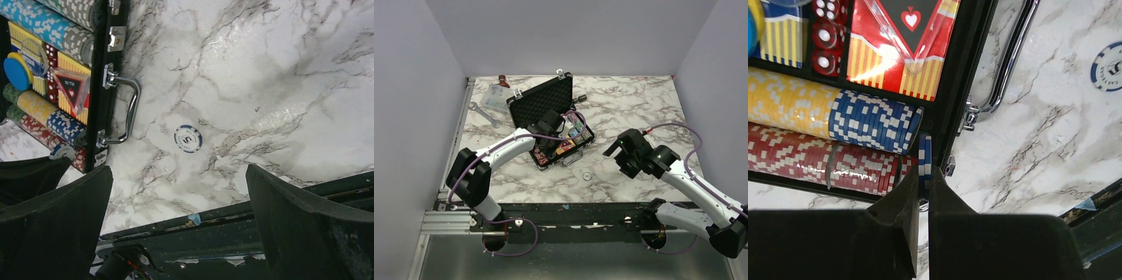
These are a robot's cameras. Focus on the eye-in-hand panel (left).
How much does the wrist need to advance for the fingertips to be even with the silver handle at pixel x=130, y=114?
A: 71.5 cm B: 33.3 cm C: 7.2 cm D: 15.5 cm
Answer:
D: 15.5 cm
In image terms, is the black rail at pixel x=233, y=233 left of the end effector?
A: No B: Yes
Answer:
A: No
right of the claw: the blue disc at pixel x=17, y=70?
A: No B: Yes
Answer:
A: No
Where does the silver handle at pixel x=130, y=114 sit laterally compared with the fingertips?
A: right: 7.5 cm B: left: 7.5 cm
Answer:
B: left: 7.5 cm
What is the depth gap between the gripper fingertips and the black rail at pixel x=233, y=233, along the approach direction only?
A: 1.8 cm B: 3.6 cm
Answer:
B: 3.6 cm
